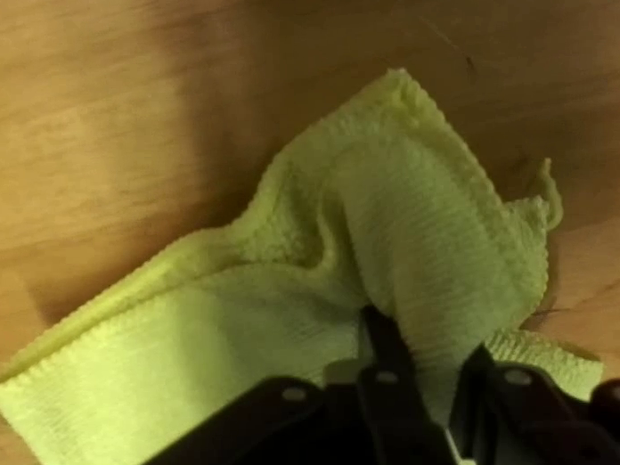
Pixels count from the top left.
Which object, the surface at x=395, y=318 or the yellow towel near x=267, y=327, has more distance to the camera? yellow towel near x=267, y=327
